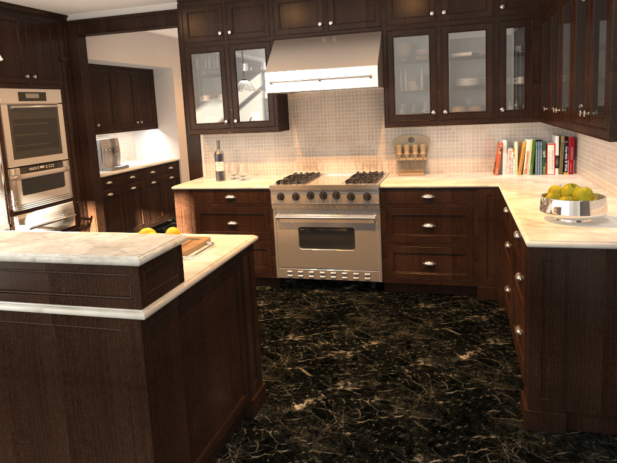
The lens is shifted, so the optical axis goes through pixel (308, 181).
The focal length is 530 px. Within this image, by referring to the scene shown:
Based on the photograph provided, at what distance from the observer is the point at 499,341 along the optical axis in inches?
134

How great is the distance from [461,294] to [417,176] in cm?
102

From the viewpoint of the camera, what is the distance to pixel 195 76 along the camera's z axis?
486cm

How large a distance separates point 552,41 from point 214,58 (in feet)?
9.08

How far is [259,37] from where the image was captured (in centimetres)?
463

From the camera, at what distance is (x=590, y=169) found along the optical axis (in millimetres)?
3802

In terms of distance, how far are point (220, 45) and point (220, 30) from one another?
0.43 ft

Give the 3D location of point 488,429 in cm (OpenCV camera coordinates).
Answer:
(85, 117, 251)

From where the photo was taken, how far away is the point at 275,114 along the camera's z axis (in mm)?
4700

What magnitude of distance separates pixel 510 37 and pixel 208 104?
8.59ft

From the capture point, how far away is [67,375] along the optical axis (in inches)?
75.1

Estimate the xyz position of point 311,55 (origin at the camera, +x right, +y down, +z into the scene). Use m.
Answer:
(0.03, -1.03, 4.36)

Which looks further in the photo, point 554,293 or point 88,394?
point 554,293

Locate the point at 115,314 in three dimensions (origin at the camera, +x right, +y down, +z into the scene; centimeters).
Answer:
(-64, 45, 178)

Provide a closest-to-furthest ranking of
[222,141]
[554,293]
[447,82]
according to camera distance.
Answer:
[554,293] → [447,82] → [222,141]

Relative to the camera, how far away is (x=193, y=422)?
7.05ft

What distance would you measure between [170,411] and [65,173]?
4034 mm

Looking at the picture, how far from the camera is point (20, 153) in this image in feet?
15.9

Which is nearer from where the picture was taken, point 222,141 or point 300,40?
point 300,40

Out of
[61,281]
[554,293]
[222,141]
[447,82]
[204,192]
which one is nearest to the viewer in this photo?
[61,281]

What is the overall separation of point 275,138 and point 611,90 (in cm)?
324

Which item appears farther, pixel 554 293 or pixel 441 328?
pixel 441 328

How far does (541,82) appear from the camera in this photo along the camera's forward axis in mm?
4029
